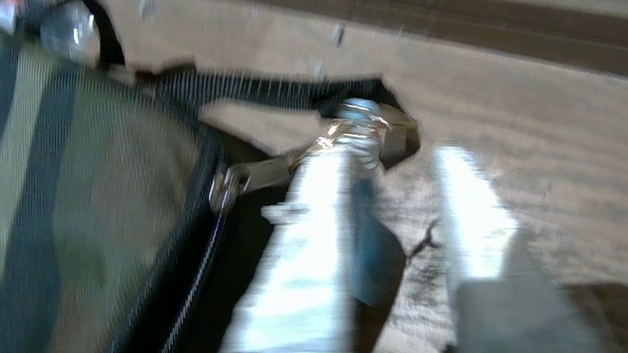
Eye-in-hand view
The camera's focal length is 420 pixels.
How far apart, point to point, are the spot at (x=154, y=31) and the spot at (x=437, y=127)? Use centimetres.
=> It comes to 30.6 cm.
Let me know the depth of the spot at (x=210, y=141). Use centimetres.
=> Depth: 13.9 cm.
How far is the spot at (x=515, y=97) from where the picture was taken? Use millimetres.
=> I'd say 277 mm.
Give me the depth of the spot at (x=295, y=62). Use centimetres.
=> The spot at (x=295, y=62) sits about 35.4 cm away.
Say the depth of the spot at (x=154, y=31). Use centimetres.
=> Approximately 44.0 cm.
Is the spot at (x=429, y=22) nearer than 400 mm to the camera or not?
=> Yes.
